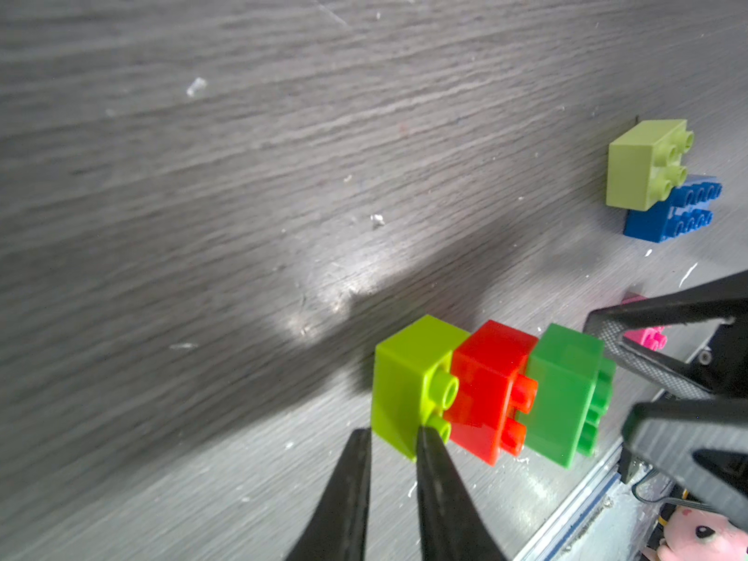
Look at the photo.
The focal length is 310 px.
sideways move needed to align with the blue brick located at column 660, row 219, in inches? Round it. Right by 6 in.
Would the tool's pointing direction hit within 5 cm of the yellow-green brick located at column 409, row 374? Yes.
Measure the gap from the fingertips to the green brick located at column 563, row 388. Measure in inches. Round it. 2 in.
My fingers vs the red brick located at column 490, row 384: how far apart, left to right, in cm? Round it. Right by 3 cm.
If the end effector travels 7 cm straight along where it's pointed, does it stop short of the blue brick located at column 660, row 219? Yes.
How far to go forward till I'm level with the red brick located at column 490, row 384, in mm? 7 mm.
